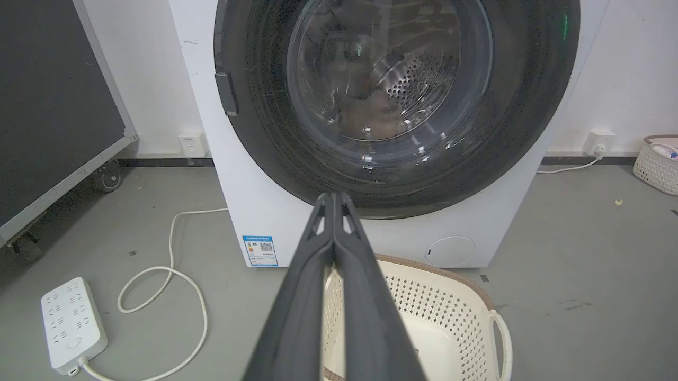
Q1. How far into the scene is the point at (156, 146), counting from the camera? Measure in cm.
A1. 109.5 centimetres or so.

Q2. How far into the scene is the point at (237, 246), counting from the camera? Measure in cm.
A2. 75.4 centimetres or so.

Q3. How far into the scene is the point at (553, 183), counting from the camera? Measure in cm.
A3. 97.3 centimetres or so.

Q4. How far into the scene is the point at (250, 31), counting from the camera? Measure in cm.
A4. 34.4 centimetres or so.

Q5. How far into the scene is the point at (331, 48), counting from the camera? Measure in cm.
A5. 40.4 centimetres or so.

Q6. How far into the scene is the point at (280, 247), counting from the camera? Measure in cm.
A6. 61.1 centimetres or so.

